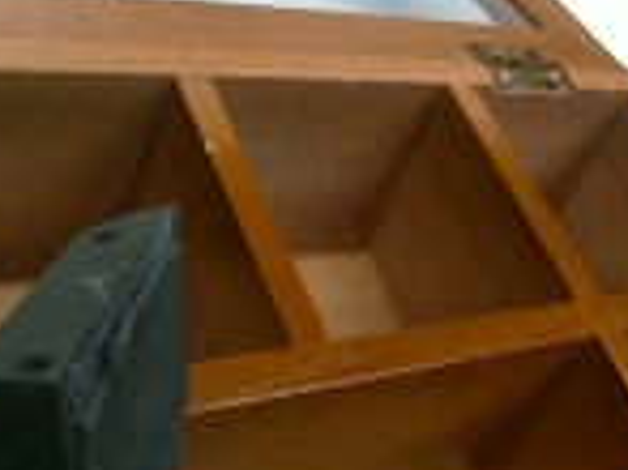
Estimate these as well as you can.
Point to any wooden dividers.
<395, 348>

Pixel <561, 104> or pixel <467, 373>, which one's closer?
pixel <467, 373>

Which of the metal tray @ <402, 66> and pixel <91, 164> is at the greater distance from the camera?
Not in this picture.

